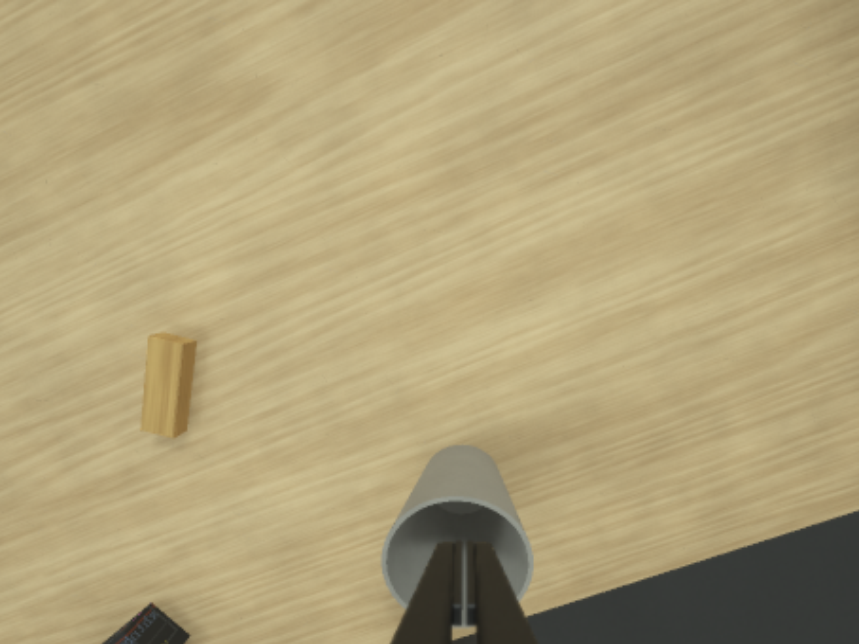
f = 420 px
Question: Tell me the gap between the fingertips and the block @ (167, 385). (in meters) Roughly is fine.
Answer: 0.29 meters

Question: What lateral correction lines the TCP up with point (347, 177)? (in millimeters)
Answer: Left: 82 millimeters

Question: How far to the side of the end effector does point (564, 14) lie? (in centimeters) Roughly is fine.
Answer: Right: 6 centimeters

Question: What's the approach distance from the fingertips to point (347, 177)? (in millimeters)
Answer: 199 millimeters

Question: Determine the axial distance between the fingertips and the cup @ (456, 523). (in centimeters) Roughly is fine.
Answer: 20 centimeters

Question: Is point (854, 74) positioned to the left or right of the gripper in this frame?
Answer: Right

